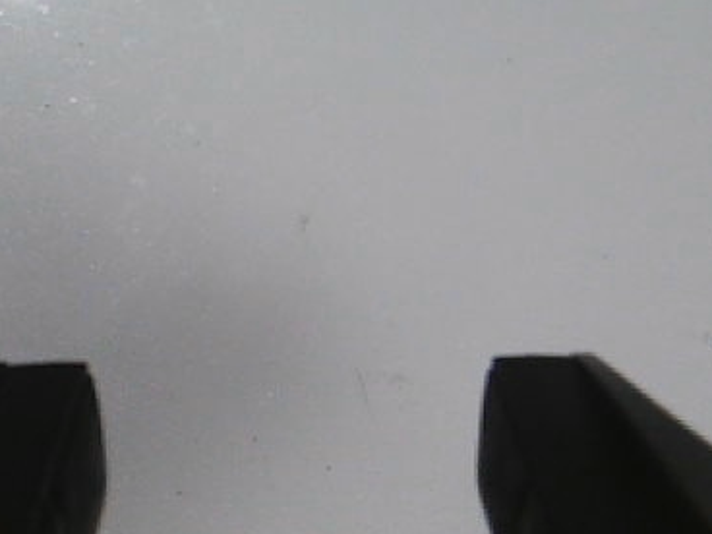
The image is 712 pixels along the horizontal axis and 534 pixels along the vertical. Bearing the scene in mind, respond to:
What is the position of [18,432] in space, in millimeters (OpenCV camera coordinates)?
(-34, 17, 96)

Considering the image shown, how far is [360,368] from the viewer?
0.323m

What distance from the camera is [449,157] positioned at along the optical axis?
0.351m

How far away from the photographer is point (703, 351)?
0.349 metres

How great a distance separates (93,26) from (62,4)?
0.047ft

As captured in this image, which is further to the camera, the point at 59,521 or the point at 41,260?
the point at 41,260

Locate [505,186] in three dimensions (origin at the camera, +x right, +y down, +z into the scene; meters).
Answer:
(0.054, -0.029, 0.352)

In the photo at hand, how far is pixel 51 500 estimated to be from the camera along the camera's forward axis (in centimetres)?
9.1

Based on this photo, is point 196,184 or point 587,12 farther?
point 587,12

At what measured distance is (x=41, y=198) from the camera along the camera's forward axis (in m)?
0.317

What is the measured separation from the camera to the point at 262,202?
1.089 ft

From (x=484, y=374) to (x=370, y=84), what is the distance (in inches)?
4.44

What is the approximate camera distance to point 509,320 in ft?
1.109

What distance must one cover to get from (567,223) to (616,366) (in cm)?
5.2

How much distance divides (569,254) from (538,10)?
0.327ft

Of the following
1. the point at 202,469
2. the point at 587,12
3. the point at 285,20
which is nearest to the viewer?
the point at 202,469

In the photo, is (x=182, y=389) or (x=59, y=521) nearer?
(x=59, y=521)

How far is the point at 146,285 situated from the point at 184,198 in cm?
3.4

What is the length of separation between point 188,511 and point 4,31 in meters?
0.179

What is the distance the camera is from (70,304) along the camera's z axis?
30.9cm

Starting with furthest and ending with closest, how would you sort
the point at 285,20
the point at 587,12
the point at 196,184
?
1. the point at 587,12
2. the point at 285,20
3. the point at 196,184

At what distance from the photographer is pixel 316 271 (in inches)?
12.96

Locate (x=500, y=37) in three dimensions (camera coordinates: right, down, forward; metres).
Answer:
(0.056, -0.089, 0.370)
